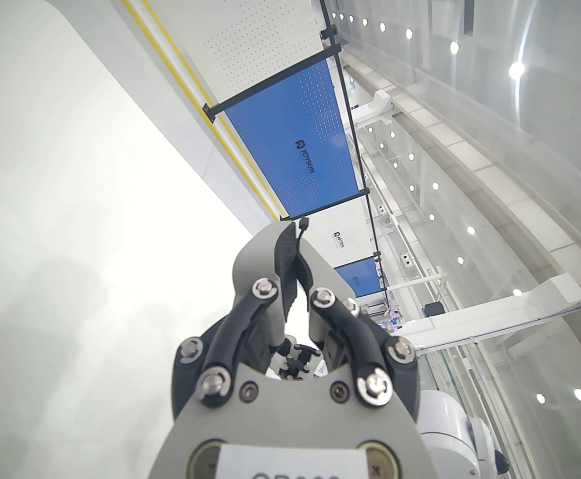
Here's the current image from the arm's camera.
How far off is the surface at column 140, row 303 from whoever took this picture?
0.8 feet.
The surface at column 95, row 109 and the surface at column 495, row 408: which one is nearer to the camera?
It's the surface at column 95, row 109.
How far away from the viewer does the surface at column 466, row 245 sit?
15.9 feet, roughly.
The surface at column 514, row 146 is how far from the camera?
About 11.8 feet from the camera.
Which object has the greater depth, the surface at column 522, row 146 or the surface at column 409, row 313?
The surface at column 409, row 313 is further.
distance from the surface at column 95, row 109 to the surface at column 514, row 146?
Best guess: 18.2 feet.
If I drew a straight line from the surface at column 409, row 313 to the surface at column 495, row 408, how long would it be?
Somewhere around 8.1 feet.
